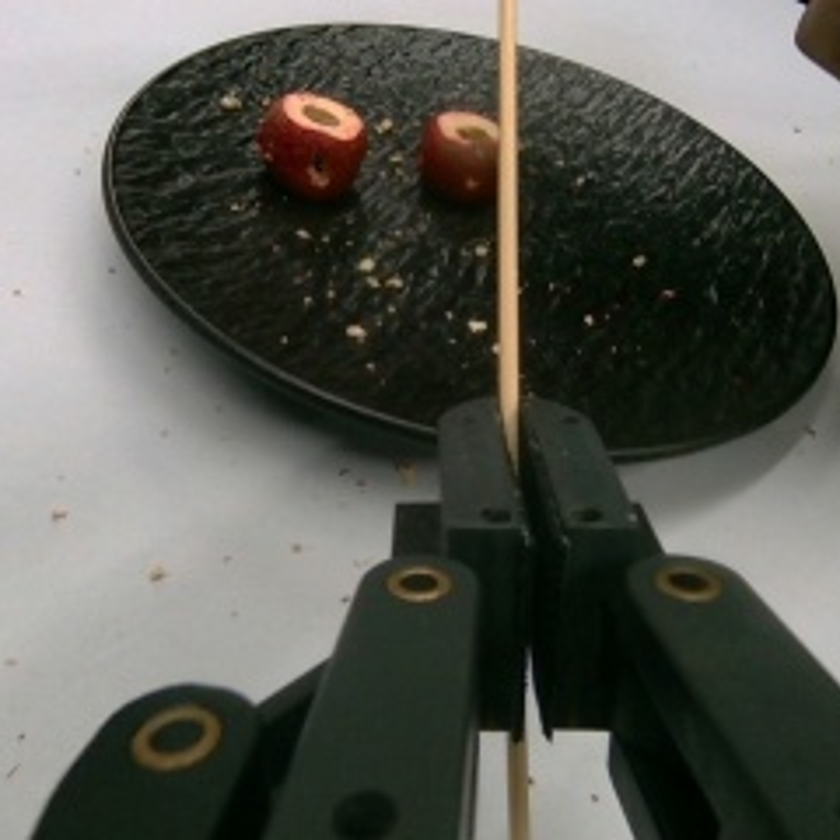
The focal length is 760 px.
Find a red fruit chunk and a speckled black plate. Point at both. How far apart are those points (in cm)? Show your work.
Red fruit chunk: pixel (313, 138), depth ≈ 20.6 cm
Speckled black plate: pixel (680, 306), depth ≈ 21.7 cm
Gap in the image plane ≈ 11.2 cm
Depth gap = 21.7 - 20.6 = 1.1 cm
Total distance = √(gap in the image plane² + depth gap²) = √(11.2² + 1.1²) = 11.3 cm
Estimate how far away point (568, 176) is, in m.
0.259
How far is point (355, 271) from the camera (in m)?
0.201
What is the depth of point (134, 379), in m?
0.176
